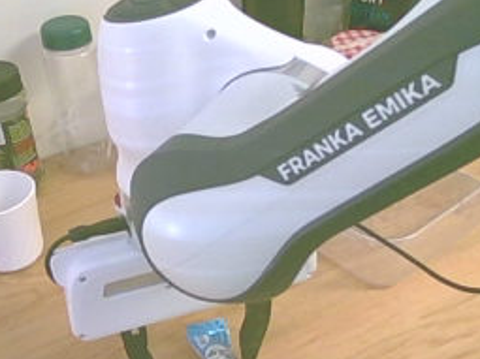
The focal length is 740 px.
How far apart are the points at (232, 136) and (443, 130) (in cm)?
10.3
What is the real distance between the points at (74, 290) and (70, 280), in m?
0.009
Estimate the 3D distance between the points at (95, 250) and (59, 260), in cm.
2.6
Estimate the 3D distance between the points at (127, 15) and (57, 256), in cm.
18.8
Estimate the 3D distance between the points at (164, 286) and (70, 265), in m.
0.07
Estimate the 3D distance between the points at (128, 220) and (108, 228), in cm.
2.0
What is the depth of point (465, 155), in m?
0.29
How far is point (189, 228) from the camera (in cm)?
35.4
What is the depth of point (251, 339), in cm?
62.6
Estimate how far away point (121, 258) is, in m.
0.53
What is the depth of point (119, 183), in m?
0.50
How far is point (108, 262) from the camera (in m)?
0.53
